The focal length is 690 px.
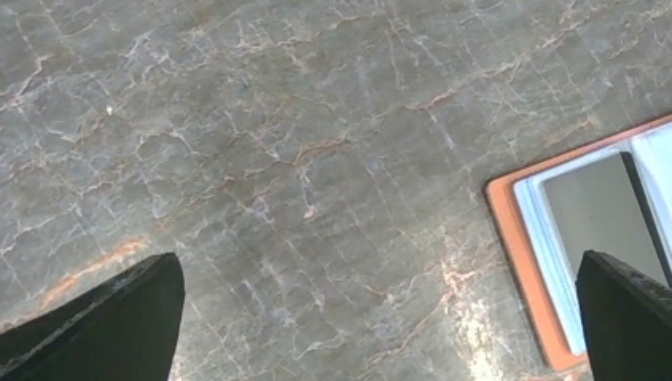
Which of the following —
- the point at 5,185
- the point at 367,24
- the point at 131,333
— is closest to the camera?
the point at 131,333

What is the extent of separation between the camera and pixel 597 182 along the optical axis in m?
0.351

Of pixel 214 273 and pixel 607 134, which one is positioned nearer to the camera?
pixel 214 273

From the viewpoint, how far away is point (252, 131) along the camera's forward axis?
0.343 m

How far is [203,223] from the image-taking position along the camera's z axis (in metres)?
0.337

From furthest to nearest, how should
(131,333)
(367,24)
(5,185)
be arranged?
(367,24), (5,185), (131,333)

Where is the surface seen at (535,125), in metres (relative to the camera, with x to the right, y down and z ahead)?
(0.107, -0.035, 0.360)

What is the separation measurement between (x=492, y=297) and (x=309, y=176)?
0.369 ft

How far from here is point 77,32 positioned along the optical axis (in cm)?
33.7

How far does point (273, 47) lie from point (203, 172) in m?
0.071

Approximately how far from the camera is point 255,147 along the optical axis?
0.343 metres

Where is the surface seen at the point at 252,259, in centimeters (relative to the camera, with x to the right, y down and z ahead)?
(-4.0, 3.3, 33.9)

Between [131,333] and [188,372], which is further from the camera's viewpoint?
[188,372]

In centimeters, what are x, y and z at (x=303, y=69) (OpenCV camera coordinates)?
(-1.6, -6.1, 34.8)

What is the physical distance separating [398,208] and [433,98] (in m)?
0.060

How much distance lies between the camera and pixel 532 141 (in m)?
0.360

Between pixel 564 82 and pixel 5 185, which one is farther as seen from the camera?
pixel 564 82

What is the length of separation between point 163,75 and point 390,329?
16.7cm

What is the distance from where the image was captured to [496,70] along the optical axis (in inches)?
14.16

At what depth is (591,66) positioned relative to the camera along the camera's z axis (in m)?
0.366

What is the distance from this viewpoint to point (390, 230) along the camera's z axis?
34.8 cm

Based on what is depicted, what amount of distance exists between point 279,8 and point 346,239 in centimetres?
12.0
